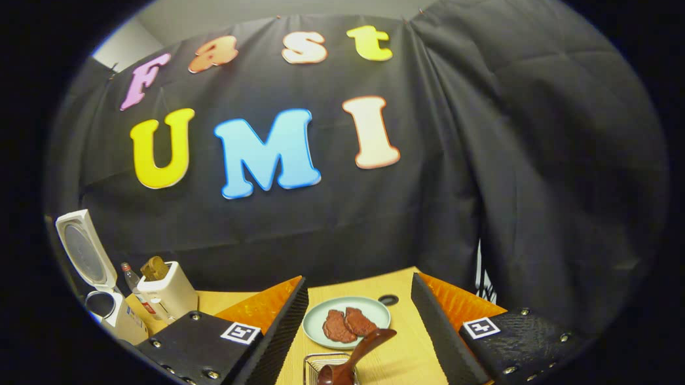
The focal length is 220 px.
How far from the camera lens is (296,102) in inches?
26.86

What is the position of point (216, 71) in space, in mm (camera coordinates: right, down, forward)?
(-519, -546, 594)

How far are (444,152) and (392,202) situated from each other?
0.302m

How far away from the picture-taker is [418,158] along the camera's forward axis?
2.411 feet

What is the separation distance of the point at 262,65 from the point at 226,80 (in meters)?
0.158

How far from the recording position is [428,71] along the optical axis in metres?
0.765

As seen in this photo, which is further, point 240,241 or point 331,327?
point 240,241

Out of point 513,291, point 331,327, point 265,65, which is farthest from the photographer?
point 265,65

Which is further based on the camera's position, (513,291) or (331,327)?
(513,291)

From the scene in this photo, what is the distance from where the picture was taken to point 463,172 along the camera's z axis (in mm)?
702

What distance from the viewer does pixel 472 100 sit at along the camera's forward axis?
651mm

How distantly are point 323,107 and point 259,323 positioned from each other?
0.753 meters

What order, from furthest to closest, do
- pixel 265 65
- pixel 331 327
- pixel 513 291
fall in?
1. pixel 265 65
2. pixel 513 291
3. pixel 331 327

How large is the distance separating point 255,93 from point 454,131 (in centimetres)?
78.1

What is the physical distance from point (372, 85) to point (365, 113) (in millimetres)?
163

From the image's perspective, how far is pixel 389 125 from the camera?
745 millimetres

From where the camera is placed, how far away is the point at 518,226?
0.514 metres

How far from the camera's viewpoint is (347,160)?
0.715 m

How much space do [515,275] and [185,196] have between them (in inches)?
47.09

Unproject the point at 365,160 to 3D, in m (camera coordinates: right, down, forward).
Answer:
(0.080, -0.125, 0.722)

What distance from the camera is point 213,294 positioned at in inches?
21.20

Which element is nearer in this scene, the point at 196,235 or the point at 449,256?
the point at 196,235

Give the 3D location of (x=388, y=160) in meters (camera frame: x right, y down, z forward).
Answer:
(0.162, -0.129, 0.735)
